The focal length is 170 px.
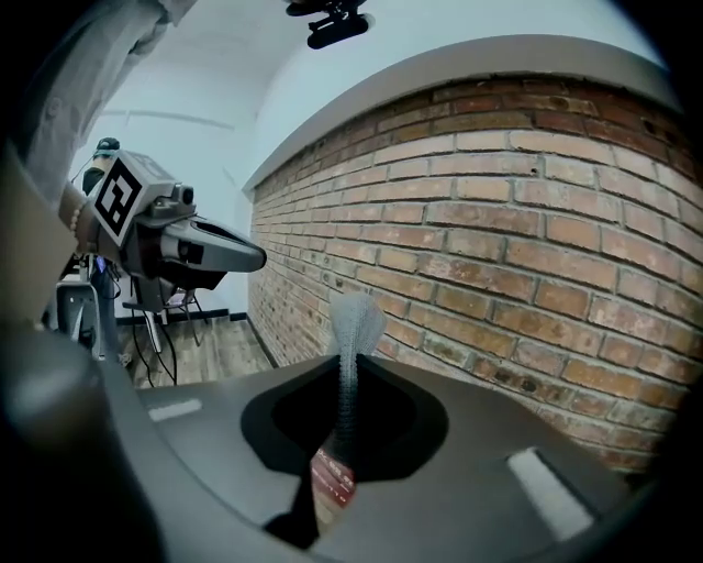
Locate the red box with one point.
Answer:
(328, 488)

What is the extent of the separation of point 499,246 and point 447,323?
7.37 inches

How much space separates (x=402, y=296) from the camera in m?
0.404

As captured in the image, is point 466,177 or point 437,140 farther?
point 437,140

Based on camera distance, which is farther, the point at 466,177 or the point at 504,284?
the point at 466,177

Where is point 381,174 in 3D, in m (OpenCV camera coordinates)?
(0.082, -0.292, 0.430)

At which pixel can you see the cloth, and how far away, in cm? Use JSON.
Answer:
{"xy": [355, 324], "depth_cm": 10.6}

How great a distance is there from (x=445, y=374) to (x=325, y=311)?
446 millimetres

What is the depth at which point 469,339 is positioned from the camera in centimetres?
28.8

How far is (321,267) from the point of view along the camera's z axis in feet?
2.089

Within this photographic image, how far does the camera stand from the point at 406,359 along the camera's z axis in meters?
0.388

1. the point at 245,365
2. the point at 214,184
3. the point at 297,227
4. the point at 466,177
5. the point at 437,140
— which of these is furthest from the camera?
the point at 214,184

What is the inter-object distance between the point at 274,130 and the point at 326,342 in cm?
117.8

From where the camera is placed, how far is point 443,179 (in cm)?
31.5

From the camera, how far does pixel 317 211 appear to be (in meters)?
0.651

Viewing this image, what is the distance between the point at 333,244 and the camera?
583mm

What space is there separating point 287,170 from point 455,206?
0.998m

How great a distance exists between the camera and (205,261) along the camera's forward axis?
0.125 metres

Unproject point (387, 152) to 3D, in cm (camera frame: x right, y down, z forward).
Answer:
(9.8, -35.7, 41.0)
